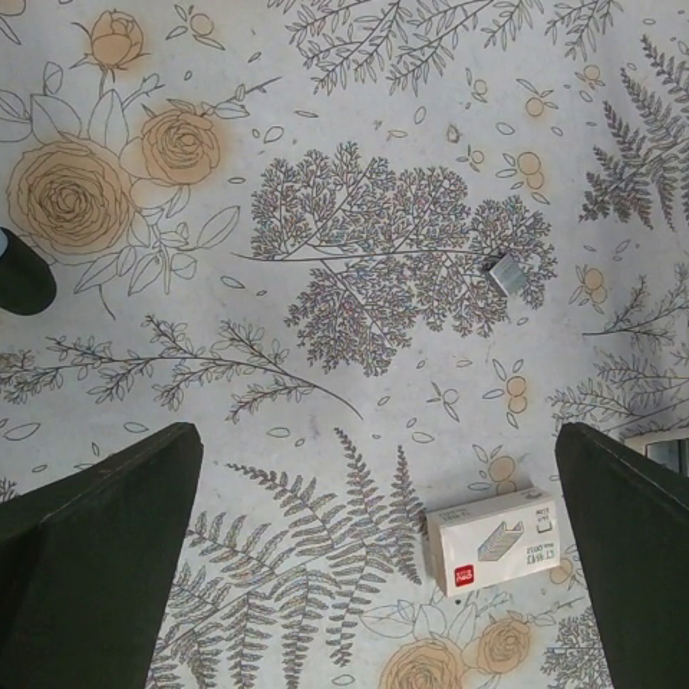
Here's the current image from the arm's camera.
the small white box at (495, 537) width (real) = 3cm.
the small white box at (495, 537) tip-to-tip length = 6cm.
the small white box at (495, 537) z-depth = 25cm.
